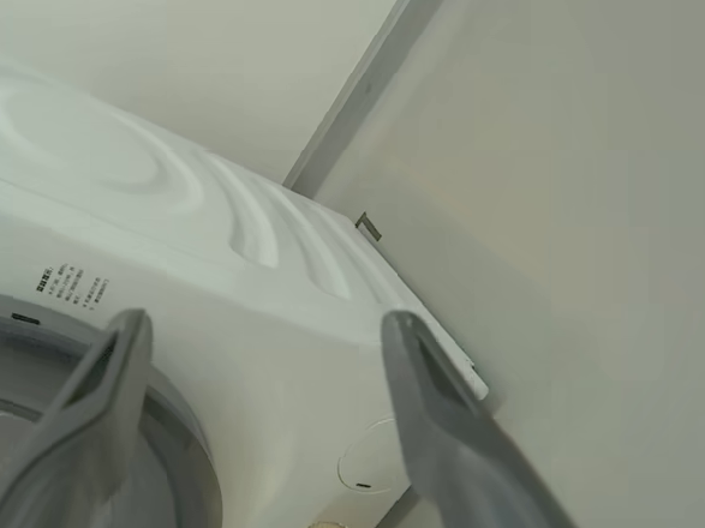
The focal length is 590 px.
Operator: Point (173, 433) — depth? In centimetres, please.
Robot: 38.4 centimetres
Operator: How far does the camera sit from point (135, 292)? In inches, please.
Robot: 14.3 inches
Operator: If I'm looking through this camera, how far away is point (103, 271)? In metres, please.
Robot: 0.351 metres
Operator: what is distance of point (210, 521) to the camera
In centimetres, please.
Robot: 43.6 centimetres
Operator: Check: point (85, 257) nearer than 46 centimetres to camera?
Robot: yes
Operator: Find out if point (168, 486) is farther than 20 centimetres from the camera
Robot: yes
